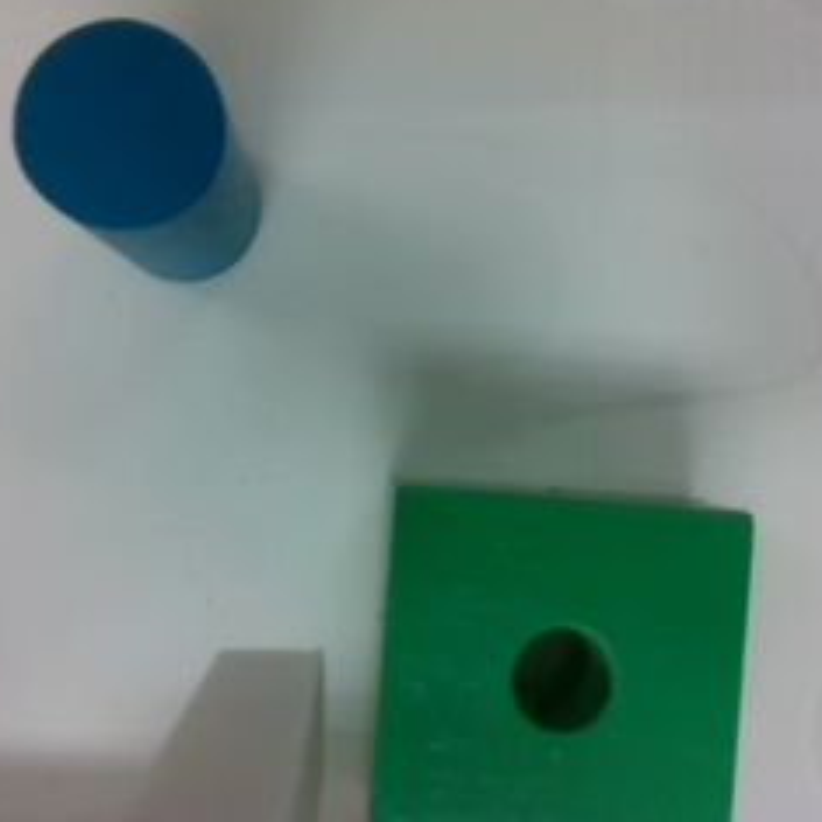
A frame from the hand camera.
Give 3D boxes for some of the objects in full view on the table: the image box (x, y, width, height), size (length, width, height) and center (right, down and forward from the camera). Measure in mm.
1. blue cylinder: [14, 21, 245, 259]; [29, 28, 60]; [-41, -38, 175] mm

